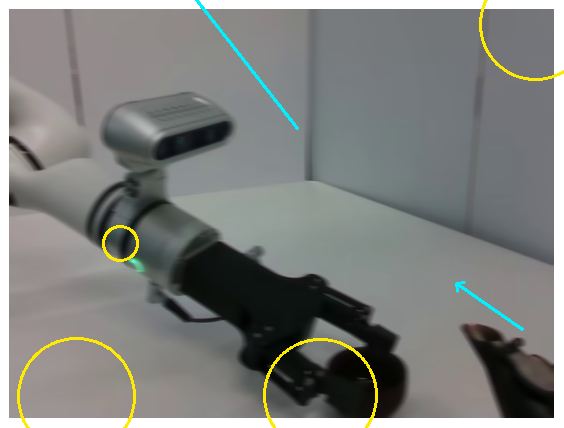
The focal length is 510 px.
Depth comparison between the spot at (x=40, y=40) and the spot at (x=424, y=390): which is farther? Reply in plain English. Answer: Looks like the spot at (x=40, y=40).
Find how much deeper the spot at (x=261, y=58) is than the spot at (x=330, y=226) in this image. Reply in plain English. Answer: Estimated 15.1cm.
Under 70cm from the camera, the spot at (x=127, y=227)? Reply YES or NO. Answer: YES
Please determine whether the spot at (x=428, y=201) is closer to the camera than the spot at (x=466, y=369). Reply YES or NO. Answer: NO
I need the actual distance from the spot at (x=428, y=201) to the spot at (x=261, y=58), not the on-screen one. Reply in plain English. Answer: ~36.8cm
